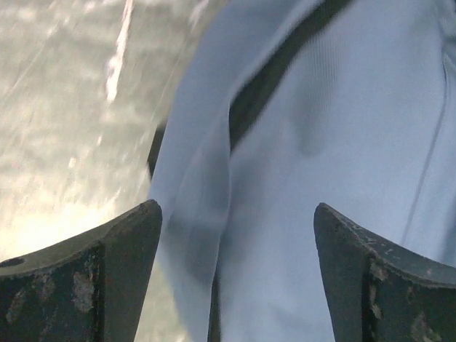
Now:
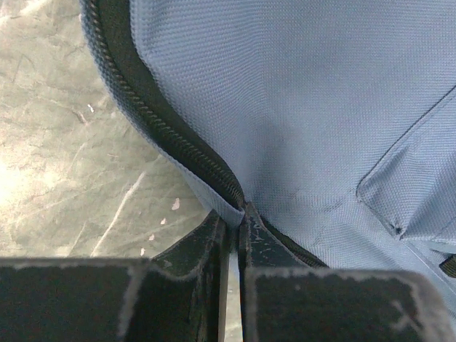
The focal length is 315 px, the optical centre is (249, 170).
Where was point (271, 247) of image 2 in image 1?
on the gripper
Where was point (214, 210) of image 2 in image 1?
on the gripper
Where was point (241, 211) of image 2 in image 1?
on the gripper
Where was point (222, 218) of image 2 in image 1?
on the gripper
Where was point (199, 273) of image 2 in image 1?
on the gripper
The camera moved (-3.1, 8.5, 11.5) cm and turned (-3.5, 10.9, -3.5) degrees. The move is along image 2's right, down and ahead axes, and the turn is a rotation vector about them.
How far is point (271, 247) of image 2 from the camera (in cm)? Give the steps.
Match in image 1: it moves with the camera, so can't triangulate
Depth ≈ 8.8 cm
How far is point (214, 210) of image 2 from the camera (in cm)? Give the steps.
Match in image 1: it moves with the camera, so can't triangulate
Depth ≈ 12.5 cm
